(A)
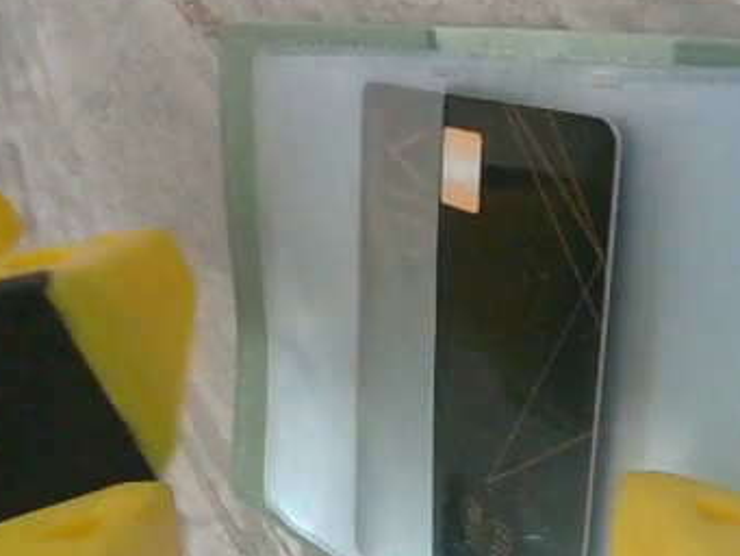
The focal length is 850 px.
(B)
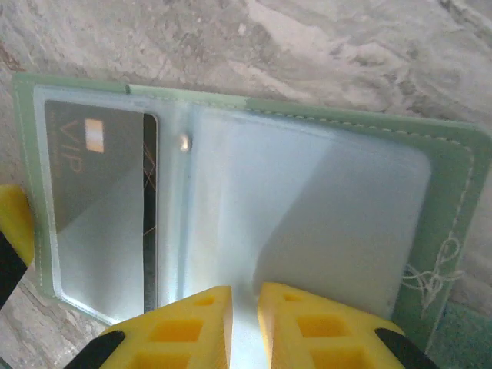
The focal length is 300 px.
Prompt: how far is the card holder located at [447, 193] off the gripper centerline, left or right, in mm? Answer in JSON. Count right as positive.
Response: {"right_mm": 46}

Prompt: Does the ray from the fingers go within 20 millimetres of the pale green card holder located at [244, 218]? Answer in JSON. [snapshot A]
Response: {"estimate": false}

